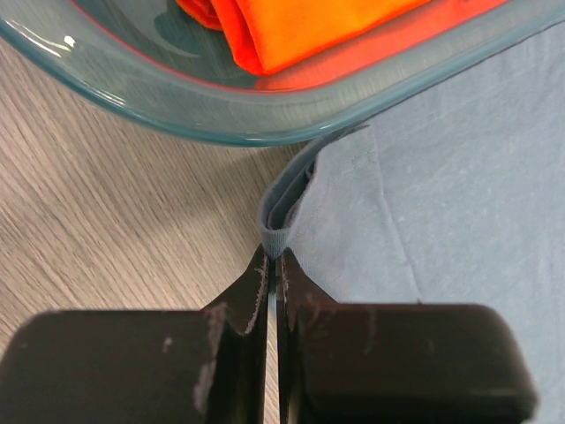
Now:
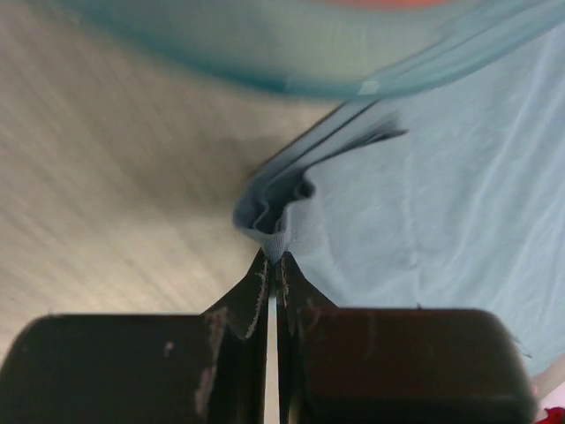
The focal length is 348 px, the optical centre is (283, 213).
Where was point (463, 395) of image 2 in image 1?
on the gripper
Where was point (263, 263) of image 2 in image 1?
on the gripper
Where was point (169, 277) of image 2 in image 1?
hidden
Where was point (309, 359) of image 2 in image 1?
on the gripper
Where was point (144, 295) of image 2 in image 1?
hidden
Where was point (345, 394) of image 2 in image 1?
on the gripper
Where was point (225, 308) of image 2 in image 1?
on the gripper
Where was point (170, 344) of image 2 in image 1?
on the gripper
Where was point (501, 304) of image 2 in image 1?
hidden
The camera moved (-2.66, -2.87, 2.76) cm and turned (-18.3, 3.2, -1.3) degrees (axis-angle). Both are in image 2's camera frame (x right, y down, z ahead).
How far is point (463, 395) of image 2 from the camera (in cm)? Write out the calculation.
In image 1: it moves with the camera, so can't triangulate
Depth by eye ~ 3.0 cm
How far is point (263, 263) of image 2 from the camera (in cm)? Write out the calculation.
In image 1: it moves with the camera, so can't triangulate
Depth by eye ~ 12.3 cm
